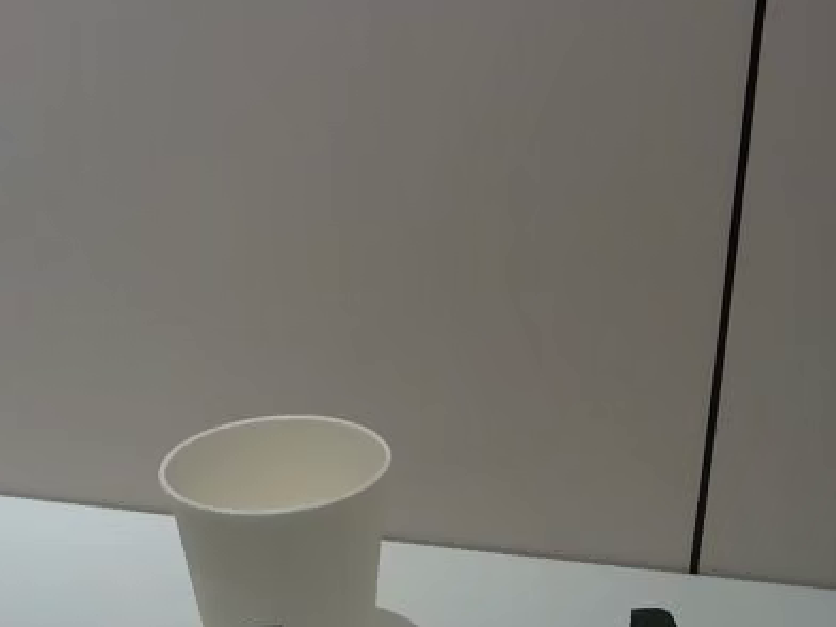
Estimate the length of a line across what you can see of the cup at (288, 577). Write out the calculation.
Physical size ~ 7.1 cm
Edge pixels: (190, 577), (376, 577)
Apparent size = 376 - 190 = 186 px
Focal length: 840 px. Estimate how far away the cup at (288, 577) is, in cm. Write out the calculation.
Distance from the camera = focal length * physical size / apparent size = 840 * 7.1 / 186 = 32.1 cm
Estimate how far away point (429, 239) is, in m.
0.411
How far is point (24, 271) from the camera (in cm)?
46.9
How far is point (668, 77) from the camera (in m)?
0.358
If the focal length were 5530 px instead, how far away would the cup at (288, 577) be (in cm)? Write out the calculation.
Distance from the camera = focal length * physical size / apparent size = 5530 * 7.1 / 186 = 211.1 cm
